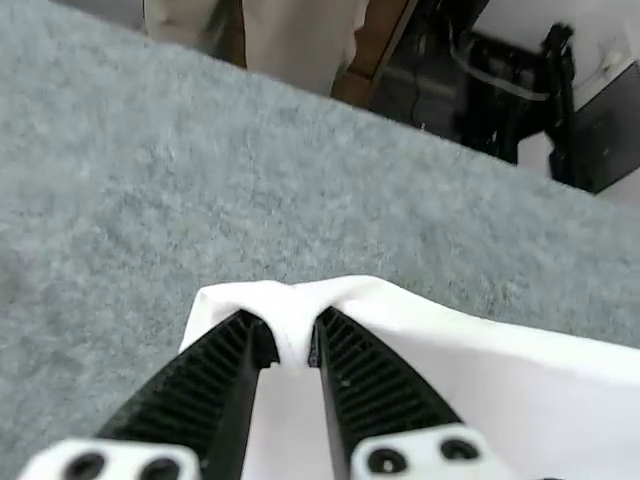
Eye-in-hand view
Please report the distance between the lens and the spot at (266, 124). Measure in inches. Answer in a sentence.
The spot at (266, 124) has a depth from the camera of 9.7 inches.
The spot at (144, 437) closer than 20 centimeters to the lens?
yes
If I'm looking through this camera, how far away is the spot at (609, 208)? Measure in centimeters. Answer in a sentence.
The distance from the camera to the spot at (609, 208) is 24.6 centimeters.
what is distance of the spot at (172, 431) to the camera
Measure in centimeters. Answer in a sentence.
The spot at (172, 431) lies at roughly 8.2 centimeters from the camera.
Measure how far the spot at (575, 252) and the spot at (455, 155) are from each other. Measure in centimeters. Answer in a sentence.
The direct distance between the spot at (575, 252) and the spot at (455, 155) works out to 7.8 centimeters.
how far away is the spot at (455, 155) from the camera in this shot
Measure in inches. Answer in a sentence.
From the lens, the spot at (455, 155) is about 9.8 inches away.
